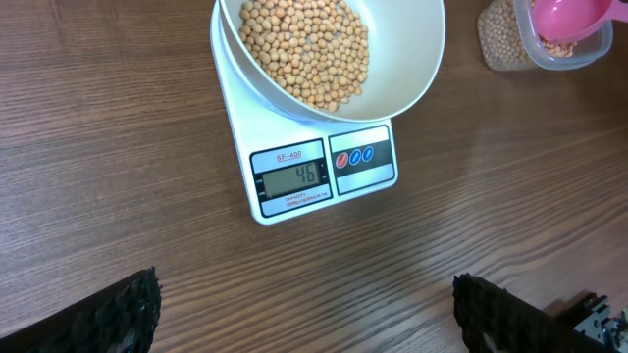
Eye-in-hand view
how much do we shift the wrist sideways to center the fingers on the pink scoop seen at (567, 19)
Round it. 0.29 m right or so.
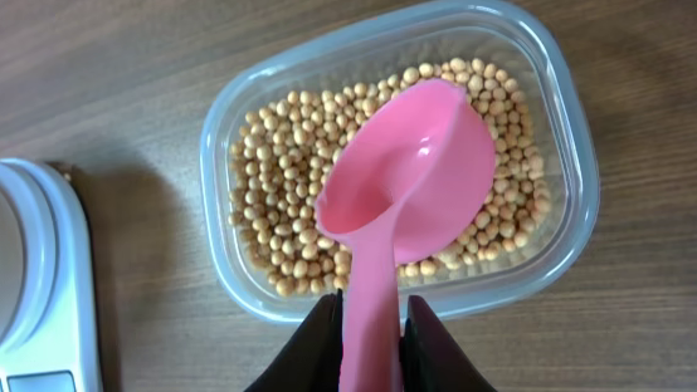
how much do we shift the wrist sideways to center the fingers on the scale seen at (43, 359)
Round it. 0.23 m left or so.
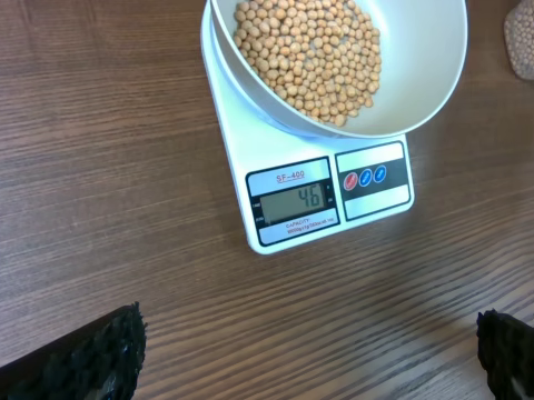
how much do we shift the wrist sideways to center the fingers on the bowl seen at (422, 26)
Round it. 0.07 m right or so.
